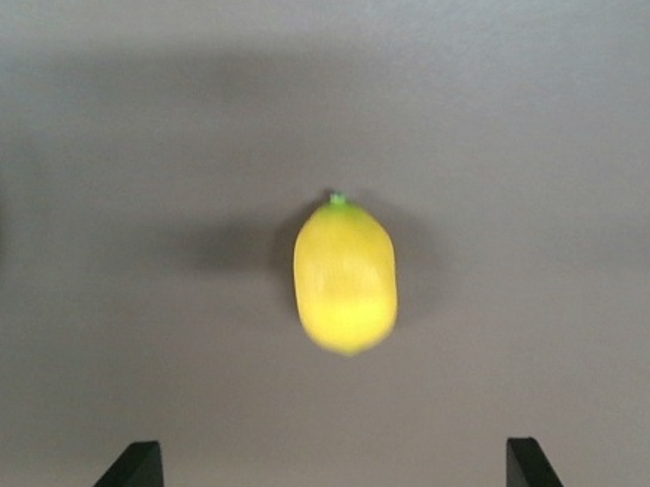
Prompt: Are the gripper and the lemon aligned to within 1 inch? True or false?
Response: True.

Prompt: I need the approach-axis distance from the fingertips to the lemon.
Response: Roughly 6.2 inches.

